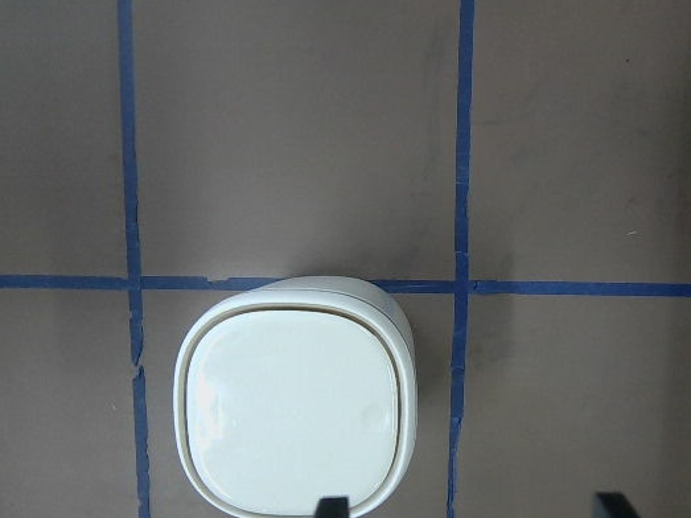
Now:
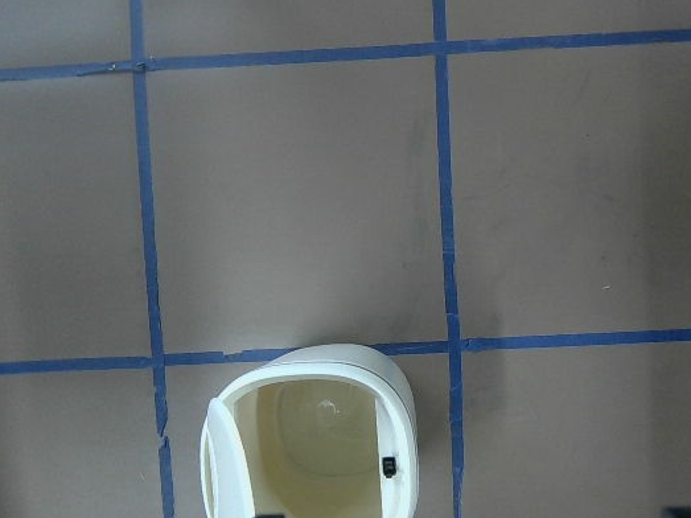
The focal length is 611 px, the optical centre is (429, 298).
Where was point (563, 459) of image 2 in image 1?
[569, 415]
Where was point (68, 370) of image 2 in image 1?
[34, 288]
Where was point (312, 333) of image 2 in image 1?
[305, 263]
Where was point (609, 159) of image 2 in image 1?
[649, 89]
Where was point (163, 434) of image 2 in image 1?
[138, 363]
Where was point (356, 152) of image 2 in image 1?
[365, 62]
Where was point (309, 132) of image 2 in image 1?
[314, 35]
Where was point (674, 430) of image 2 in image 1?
[690, 392]
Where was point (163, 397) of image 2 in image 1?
[139, 323]
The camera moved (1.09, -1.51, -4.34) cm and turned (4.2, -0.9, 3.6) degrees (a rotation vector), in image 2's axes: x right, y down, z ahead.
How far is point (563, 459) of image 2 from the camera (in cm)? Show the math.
Match in image 1: (569, 415)
Lens distortion: small
Corrected for the turn = (569, 415) rotated by (-4.2, 0.9, -3.6) degrees = (590, 453)
Shift in x = 590 - 563 = 27 px
Pixels from centre = 590 - 429 = 161 px
Depth = (focal length · move right - pixels from centre · move ahead) / shift = (611 · 1.09 - 161 · (-4.34)) / 27 = (665.99 - (-698.74)) / 27 = 1364.73 / 27 = 50.5 cm
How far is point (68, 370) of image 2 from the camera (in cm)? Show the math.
Match in image 1: (34, 288)
Lens distortion: small
Corrected for the turn = (34, 288) rotated by (-4.2, 0.9, -3.6) degrees = (48, 357)
Shift in x = 48 - 68 = -20 px
Pixels from centre = 48 - 429 = -381 px
Depth = (focal length · move right - pixels from centre · move ahead) / shift = (611 · 1.09 - (-381) · (-4.34)) / (-20) = (665.99 - 1653.54) / (-20) = -987.55 / (-20) = 49.4 cm
